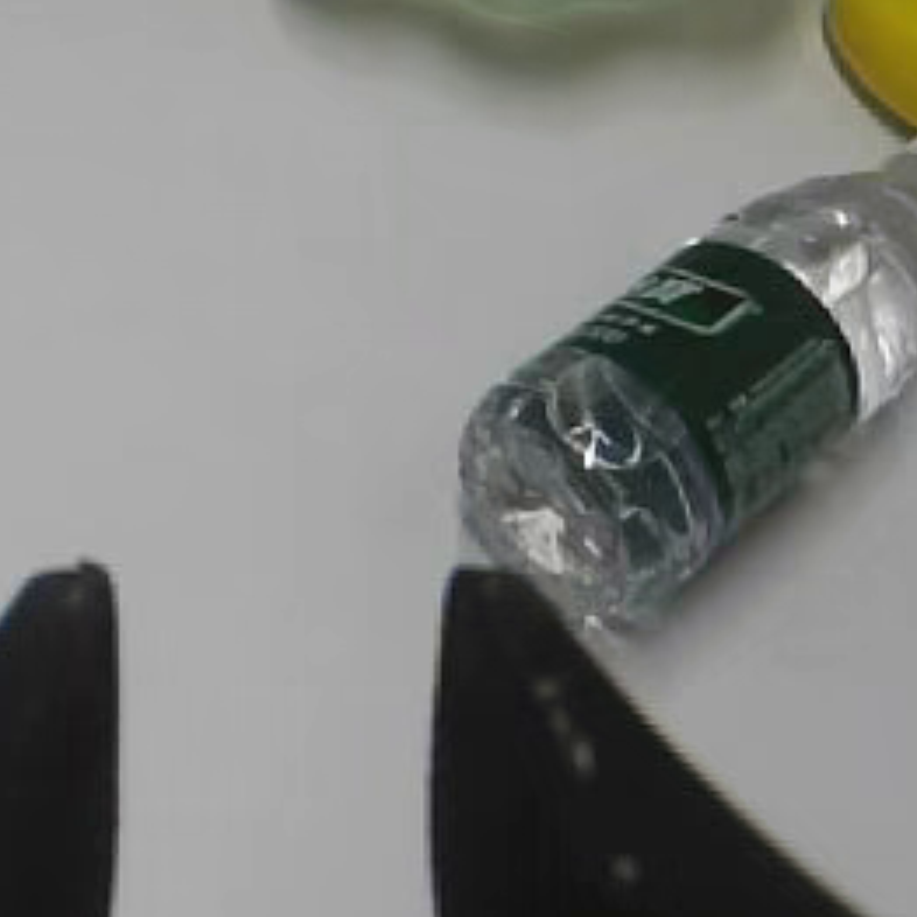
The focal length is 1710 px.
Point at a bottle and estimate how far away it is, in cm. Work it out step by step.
Pixel: (722, 376)
Edges: (660, 264), (830, 450)
Size in pixels = √((830 − 660)² + (450 − 264)²) = 252 px
Real size ≈ 5.7 cm
Distance = focal length × real size ÷ size in pixels = 1710 × 5.7 ÷ 252 = 38.7 cm
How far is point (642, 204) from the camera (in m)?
0.493
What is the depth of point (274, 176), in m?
0.495
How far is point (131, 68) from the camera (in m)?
0.524
